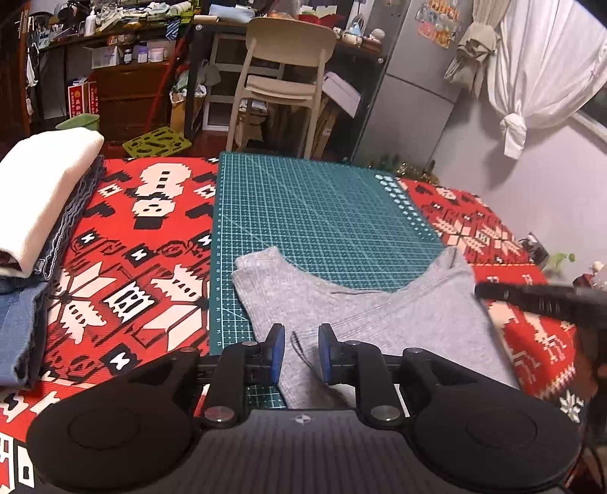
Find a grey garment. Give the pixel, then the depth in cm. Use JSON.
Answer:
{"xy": [379, 312], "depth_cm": 23.0}

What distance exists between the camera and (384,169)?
1.38m

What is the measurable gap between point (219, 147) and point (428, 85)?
1.23m

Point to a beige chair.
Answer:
(285, 76)

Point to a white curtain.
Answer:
[543,68]

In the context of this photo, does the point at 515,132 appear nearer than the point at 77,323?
No

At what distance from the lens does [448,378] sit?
7.3 centimetres

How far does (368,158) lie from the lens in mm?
1538

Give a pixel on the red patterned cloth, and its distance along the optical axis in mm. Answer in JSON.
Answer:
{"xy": [144, 266], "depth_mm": 225}

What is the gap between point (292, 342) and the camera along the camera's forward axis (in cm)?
19.0

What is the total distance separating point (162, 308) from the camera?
0.20 metres

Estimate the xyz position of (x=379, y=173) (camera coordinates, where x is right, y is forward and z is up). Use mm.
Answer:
(133, 468, 163)

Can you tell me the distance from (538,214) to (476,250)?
1005 millimetres

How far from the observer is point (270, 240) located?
28.4 cm

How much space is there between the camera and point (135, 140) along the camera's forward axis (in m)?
1.20

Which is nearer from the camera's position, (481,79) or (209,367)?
(209,367)

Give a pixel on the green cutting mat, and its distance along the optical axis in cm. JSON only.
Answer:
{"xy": [315, 213], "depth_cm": 33.5}

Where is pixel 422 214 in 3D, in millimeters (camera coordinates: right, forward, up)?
(183, 403, 78)

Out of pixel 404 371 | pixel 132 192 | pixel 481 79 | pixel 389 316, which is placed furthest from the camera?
pixel 481 79

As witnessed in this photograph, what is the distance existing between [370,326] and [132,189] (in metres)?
0.31

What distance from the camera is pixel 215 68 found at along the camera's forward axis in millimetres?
1293

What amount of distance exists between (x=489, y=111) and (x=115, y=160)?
1.66 m
